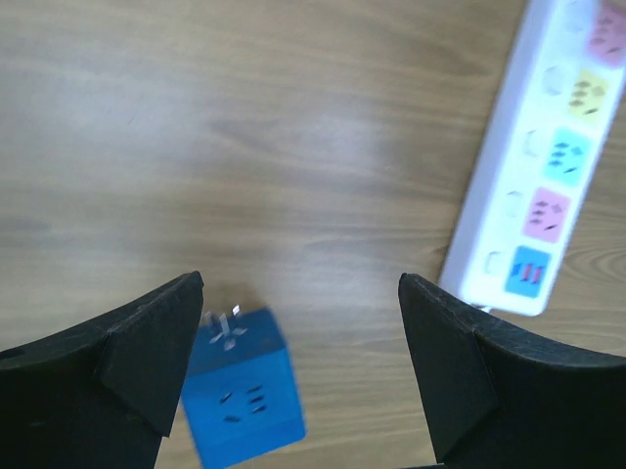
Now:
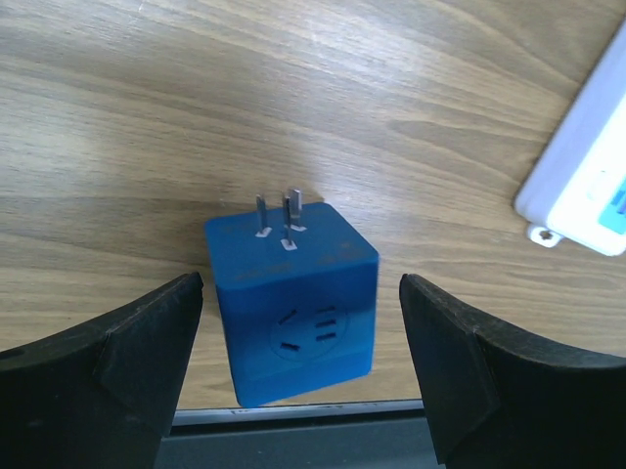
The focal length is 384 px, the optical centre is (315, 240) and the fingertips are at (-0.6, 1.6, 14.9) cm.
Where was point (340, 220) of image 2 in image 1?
[271, 322]
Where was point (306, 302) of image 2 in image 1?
[240, 384]
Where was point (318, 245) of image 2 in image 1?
[246, 344]
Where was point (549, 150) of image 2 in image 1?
[454, 239]
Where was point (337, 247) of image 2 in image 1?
[261, 343]
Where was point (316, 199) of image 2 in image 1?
[258, 308]
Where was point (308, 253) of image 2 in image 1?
[241, 349]
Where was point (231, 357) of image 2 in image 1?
[193, 429]
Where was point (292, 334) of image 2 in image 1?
[233, 409]
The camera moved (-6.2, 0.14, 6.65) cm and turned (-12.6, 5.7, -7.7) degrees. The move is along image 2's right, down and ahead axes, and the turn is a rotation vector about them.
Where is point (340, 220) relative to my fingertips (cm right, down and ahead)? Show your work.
Same point in image 1: (271, 322)
Lens distortion: small
With the camera's turn undone = (271, 322) rotated by (12.6, -5.7, 7.7) degrees = (228, 228)
Disparity in x = 228 - 340 = -112 px
Pixels from centre = 228 - 315 = -87 px
Depth = (focal length × move right - pixels from centre × move ahead) / disparity = (384 × (-6.2) - (-87) × 6.65) / (-112) = (-2380.8 - (-578.55)) / (-112) = -1802.25 / (-112) = 16.1 cm
Right of the camera = (x - centre x) × depth / focal length = (340 - 315) × 16.1 / 384 = 1.0 cm
Down from the camera = (y - centre y) × depth / focal length = (220 - 240) × 16.1 / 384 = -0.8 cm
From the fingertips = (right, down, depth) - fingertips = (1.0, -0.8, 16.1) - (-0.6, 1.6, 14.9) = (1.6, -2.4, 1.2) cm
Between the fingers? no
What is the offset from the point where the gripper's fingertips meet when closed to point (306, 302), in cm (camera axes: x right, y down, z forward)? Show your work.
Same point in image 1: (240, 384)
Lens distortion: small
With the camera's turn undone = (240, 384) rotated by (12.6, -5.7, 7.7) degrees = (192, 283)
Disparity in x = 192 - 306 = -114 px
Pixels from centre = 192 - 315 = -123 px
Depth = (focal length × move right - pixels from centre × move ahead) / disparity = (384 × (-6.2) - (-123) × 6.65) / (-114) = (-2380.8 - (-817.95)) / (-114) = -1562.85 / (-114) = 13.7 cm
Right of the camera = (x - centre x) × depth / focal length = (306 - 315) × 13.7 / 384 = -0.3 cm
Down from the camera = (y - centre y) × depth / focal length = (302 - 240) × 13.7 / 384 = 2.2 cm
From the fingertips = (right, down, depth) - fingertips = (-0.3, 2.2, 13.7) - (-0.6, 1.6, 14.9) = (0.3, 0.6, -1.2) cm
Between the fingers? yes
